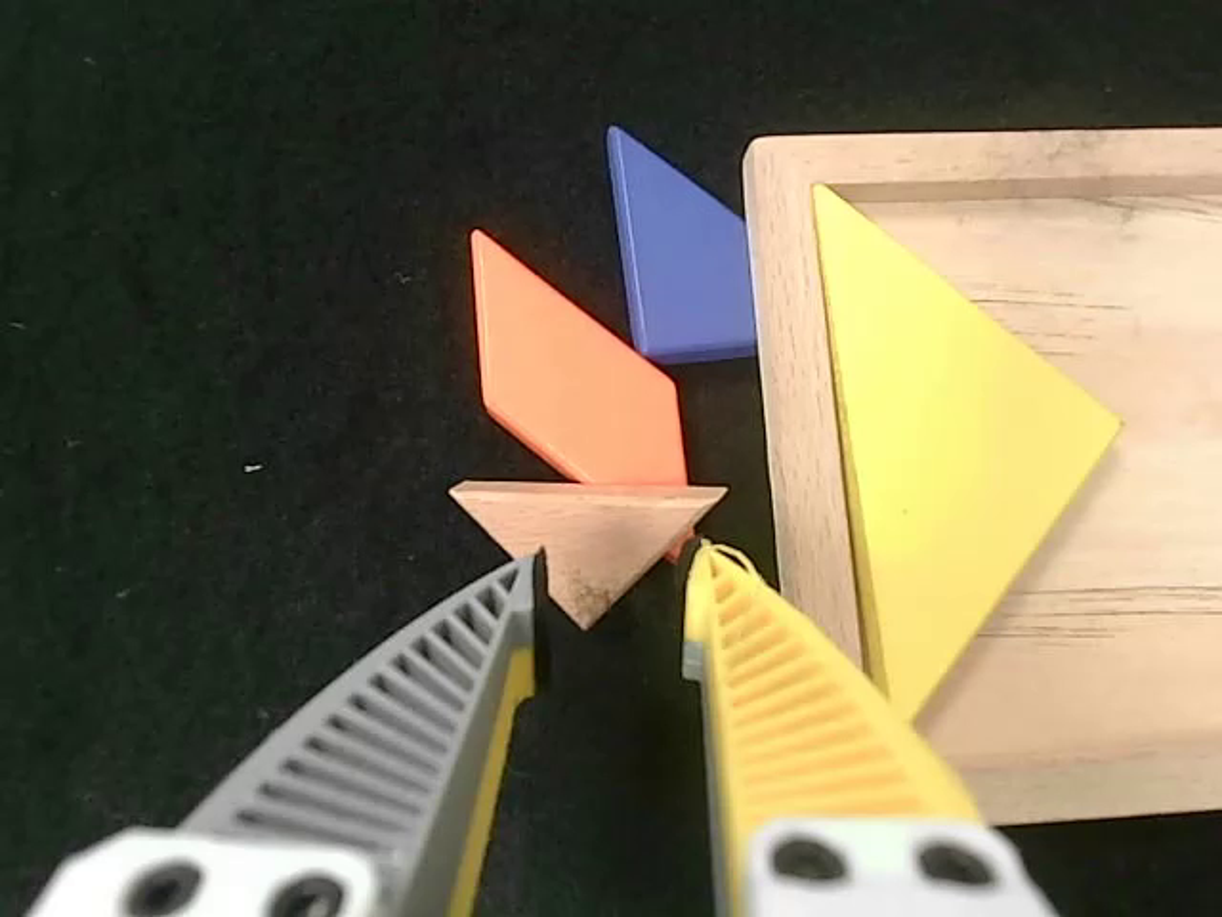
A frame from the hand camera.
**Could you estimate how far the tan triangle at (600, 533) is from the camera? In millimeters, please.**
Around 146 millimeters

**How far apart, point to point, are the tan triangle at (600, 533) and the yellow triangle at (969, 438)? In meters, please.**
Around 0.066 meters

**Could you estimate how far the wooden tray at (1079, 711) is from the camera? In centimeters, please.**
Around 14.9 centimeters

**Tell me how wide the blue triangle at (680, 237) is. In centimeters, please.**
Around 2.4 centimeters

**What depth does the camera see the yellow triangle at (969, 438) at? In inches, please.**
Around 6.0 inches

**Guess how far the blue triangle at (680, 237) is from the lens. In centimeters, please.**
Around 16.6 centimeters

